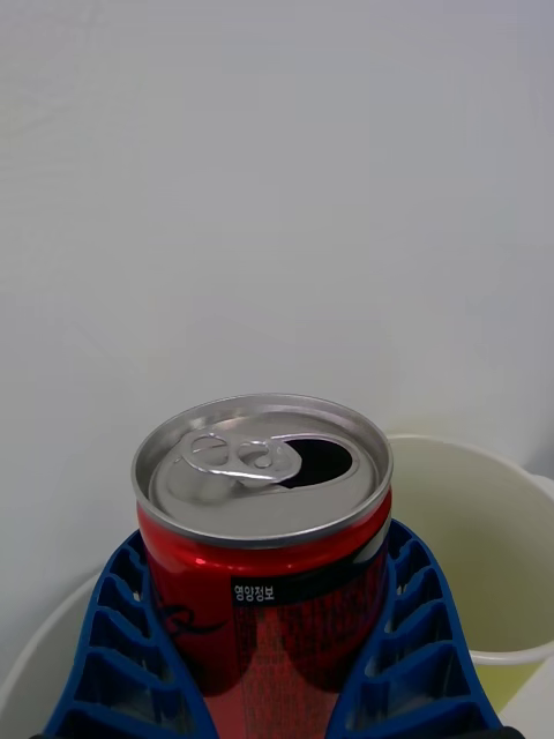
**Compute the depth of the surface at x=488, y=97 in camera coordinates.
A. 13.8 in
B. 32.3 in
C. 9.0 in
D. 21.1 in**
A

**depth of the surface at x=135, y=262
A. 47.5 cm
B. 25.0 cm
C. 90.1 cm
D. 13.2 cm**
B

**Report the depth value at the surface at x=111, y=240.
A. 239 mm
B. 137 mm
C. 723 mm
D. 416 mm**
A

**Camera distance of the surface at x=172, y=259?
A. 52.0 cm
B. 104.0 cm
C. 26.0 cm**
C

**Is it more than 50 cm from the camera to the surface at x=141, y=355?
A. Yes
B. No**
B

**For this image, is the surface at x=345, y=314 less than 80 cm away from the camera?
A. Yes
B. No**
A

